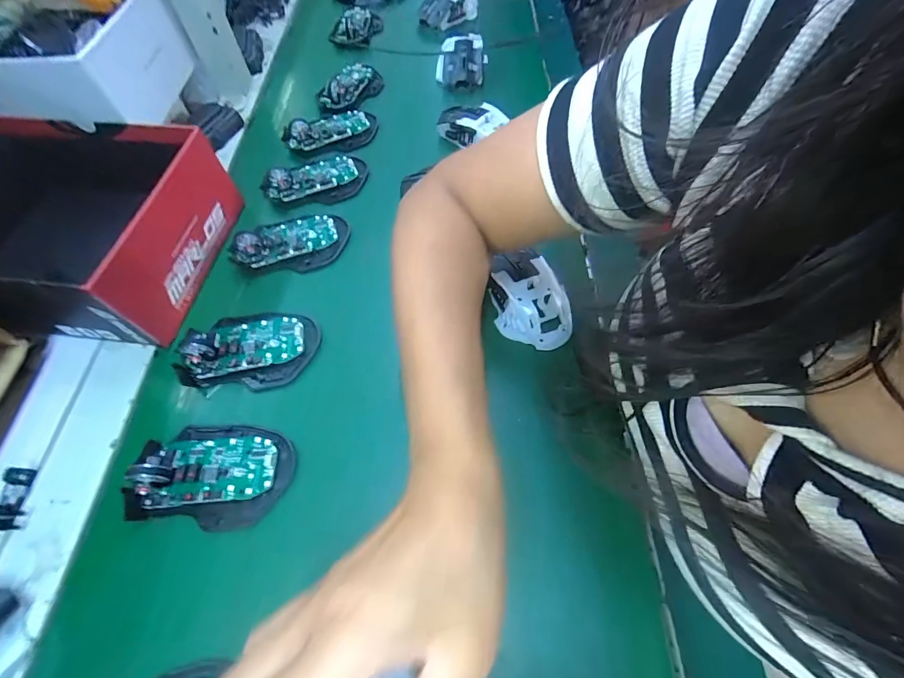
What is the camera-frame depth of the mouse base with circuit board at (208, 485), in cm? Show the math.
Opposite edges: (124, 478), (293, 478)
Physical span across the view ≈ 12.5 cm
Span in pixels = 293 - 124 = 169 px
Focal length ≈ 400 px
Depth = focal length * physical span / span in pixels = 400 * 12.5 / 169 = 29.6 cm
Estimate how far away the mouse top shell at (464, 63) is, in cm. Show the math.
Opposite edges: (471, 32), (471, 87)
Physical span across the view ≈ 7.5 cm
Span in pixels = 87 - 32 = 55 px
Depth = focal length * physical span / span in pixels = 400 * 7.5 / 55 = 54.5 cm
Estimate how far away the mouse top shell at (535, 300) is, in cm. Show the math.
Opposite edges: (532, 250), (532, 346)
Physical span across the view ≈ 8.6 cm
Span in pixels = 346 - 250 = 96 px
Depth = focal length * physical span / span in pixels = 400 * 8.6 / 96 = 35.8 cm
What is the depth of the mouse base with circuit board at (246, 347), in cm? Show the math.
Opposite edges: (175, 350), (317, 350)
Physical span across the view ≈ 12.3 cm
Span in pixels = 317 - 175 = 142 px
Depth = focal length * physical span / span in pixels = 400 * 12.3 / 142 = 34.6 cm
